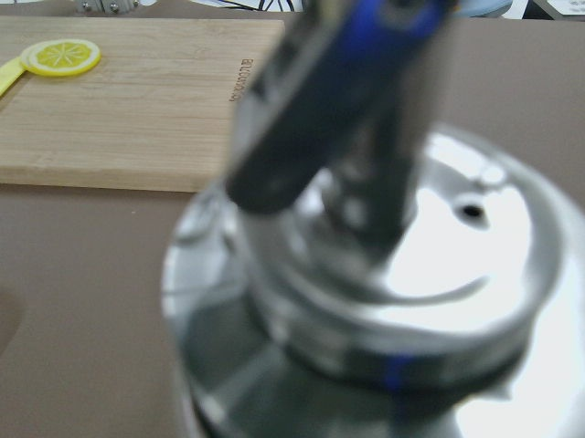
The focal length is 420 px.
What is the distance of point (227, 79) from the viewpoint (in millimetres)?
357

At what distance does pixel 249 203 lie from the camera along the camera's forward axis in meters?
0.185

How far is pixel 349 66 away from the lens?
0.461 feet

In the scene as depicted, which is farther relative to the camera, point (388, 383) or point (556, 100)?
point (556, 100)

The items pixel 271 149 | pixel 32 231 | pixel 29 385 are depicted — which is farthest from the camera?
pixel 32 231

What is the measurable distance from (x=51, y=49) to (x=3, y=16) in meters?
0.150

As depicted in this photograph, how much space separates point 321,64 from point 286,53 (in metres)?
0.027

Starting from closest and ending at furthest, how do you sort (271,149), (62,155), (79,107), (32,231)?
(271,149)
(32,231)
(62,155)
(79,107)

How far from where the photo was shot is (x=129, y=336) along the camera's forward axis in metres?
0.221

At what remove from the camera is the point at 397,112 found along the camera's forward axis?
0.172 m

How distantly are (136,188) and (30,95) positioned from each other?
0.485 ft

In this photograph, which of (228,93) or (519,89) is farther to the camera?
(519,89)

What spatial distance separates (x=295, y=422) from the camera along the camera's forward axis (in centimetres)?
15.8

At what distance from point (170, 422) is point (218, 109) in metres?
0.224

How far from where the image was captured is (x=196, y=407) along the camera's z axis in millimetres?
190

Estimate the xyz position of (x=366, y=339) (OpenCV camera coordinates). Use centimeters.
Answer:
(2.9, 4.9, 16.8)

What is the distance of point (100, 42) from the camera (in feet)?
1.345

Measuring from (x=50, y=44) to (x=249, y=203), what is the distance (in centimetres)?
32.5

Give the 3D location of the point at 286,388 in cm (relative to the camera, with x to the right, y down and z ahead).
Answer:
(-0.3, 6.8, 16.7)

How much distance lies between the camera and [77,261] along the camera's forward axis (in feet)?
0.833

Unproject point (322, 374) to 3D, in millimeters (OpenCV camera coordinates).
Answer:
(11, 63, 170)

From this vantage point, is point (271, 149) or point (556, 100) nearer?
point (271, 149)

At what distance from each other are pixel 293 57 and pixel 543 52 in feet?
1.174
